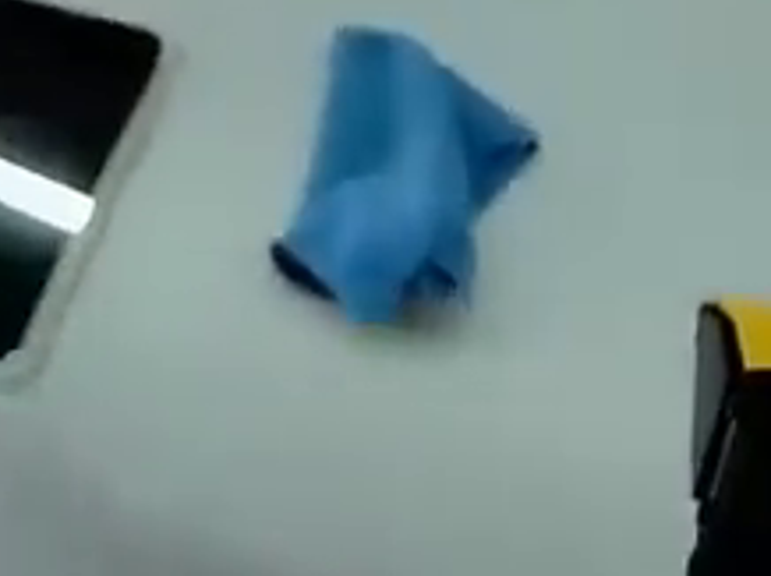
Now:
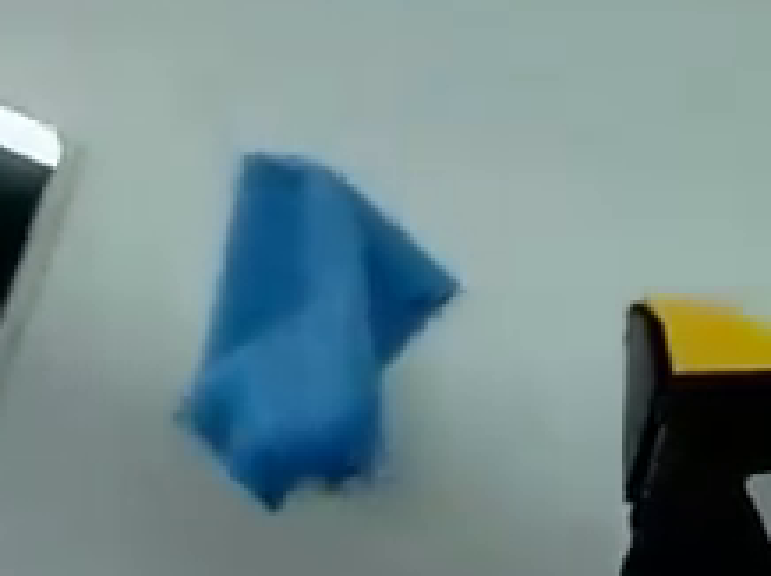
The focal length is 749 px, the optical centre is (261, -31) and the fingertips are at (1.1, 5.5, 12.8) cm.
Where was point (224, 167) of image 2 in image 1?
[317, 50]
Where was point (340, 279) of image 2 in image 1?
[428, 130]
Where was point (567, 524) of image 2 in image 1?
[645, 359]
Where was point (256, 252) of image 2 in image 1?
[349, 106]
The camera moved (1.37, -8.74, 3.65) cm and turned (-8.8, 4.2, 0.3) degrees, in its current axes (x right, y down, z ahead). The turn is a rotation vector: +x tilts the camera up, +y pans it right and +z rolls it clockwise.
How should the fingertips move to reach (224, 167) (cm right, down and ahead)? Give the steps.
Same point in image 1: (317, 50)
Lens distortion: small
Corrected for the turn = (317, 50) rotated by (8.8, -4.2, -0.3) degrees = (262, -66)
Shift in y = -66 − 167 = -233 px
Pixels from centre = -66 − (-31) = -35 px
Depth = (focal length × move down − pixels from centre × move ahead) ÷ shift = (749 × (-8.74) − (-35) × 3.65) ÷ (-233) = (-6546.26 − (-127.75)) ÷ (-233) = -6418.51 ÷ (-233) = 27.5 cm
Right of the camera ≈ -1.4 cm
Down from the camera ≈ 7.5 cm
Offset = (right, down, depth) − fingertips = (-1.4, 7.5, 27.5) − (1.1, 5.5, 12.8) = (-2.5, 2.0, 14.7) cm
Would the fingertips close on that exact spot? no
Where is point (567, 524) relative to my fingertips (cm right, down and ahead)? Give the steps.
Same point in image 1: (645, 359)
Lens distortion: too large to triangulate
Depth ≈ 18.8 cm
Right of the camera ≈ 10.5 cm
Down from the camera ≈ 19.1 cm
Offset = (right, down, depth) − fingertips = (10.5, 19.1, 18.8) − (1.1, 5.5, 12.8) = (9.4, 13.6, 6.0) cm
Would the fingertips close on that exact spot? no
